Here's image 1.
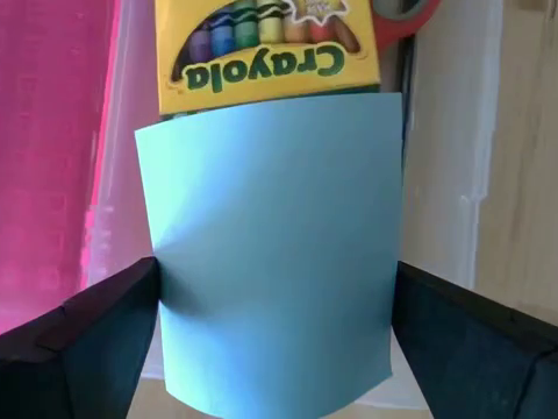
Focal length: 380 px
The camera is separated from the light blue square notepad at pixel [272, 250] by 0.08 m.
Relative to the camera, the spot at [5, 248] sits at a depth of 0.16 m.
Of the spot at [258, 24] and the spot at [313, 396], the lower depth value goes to the spot at [313, 396].
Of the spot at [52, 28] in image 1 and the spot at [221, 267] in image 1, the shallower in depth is the spot at [221, 267] in image 1.
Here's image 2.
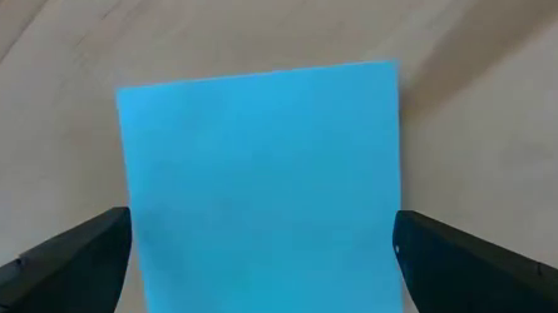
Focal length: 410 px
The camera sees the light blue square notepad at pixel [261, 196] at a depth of 0.11 m.
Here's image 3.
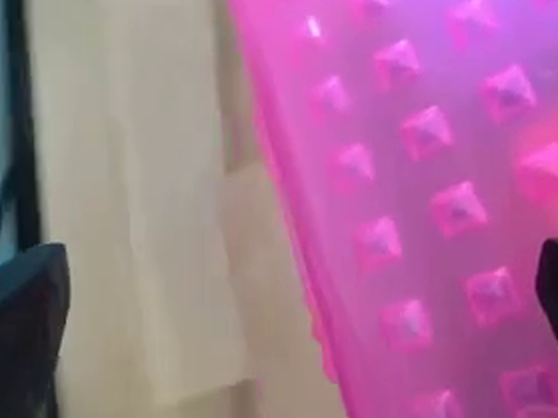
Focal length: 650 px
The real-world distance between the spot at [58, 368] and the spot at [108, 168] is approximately 0.07 m.
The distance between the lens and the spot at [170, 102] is 0.21 m.
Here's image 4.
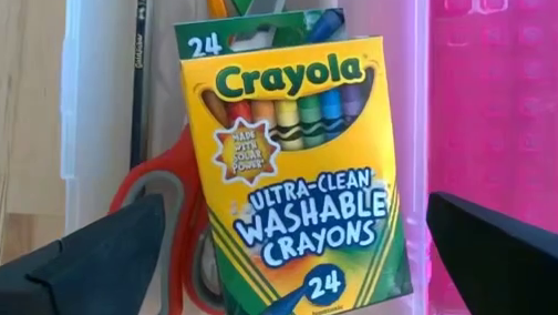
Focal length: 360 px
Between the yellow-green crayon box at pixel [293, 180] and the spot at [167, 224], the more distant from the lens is the spot at [167, 224].
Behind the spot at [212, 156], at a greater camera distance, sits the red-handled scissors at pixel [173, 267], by 0.03 m.
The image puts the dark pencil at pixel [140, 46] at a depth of 0.16 m.
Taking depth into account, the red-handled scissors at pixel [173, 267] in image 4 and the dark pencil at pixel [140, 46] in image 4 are 0.10 m apart.
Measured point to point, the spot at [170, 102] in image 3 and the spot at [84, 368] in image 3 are 0.09 m apart.
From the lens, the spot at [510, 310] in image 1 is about 0.08 m away.
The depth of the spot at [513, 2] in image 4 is 0.18 m.
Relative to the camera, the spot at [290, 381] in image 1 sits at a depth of 0.09 m.
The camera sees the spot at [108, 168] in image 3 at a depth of 0.22 m.
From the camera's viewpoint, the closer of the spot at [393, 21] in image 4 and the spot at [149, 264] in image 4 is the spot at [149, 264] in image 4.
